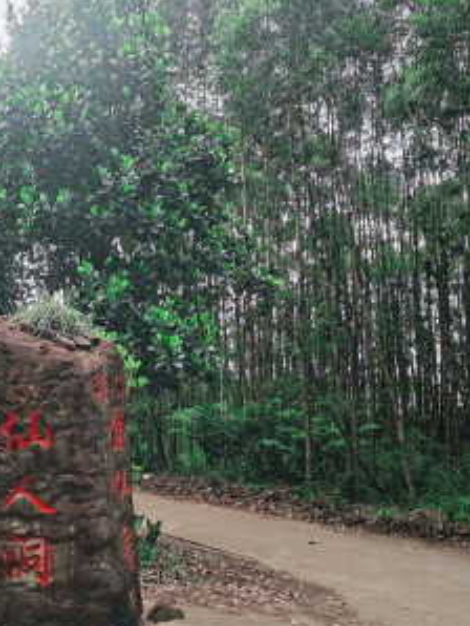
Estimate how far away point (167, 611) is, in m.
4.95
